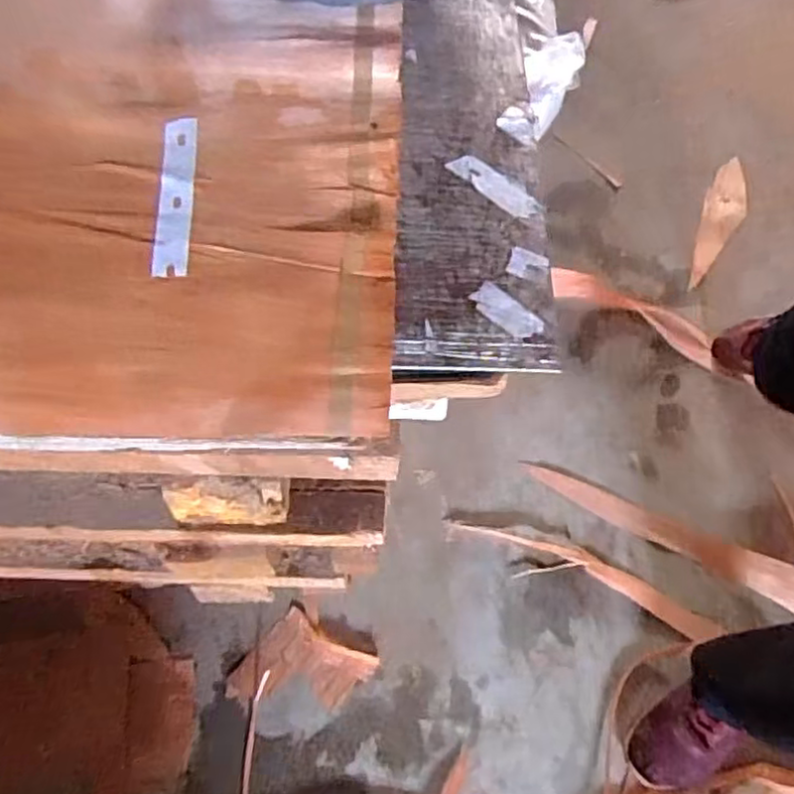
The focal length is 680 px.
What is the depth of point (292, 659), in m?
0.915
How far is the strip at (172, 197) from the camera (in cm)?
27.1
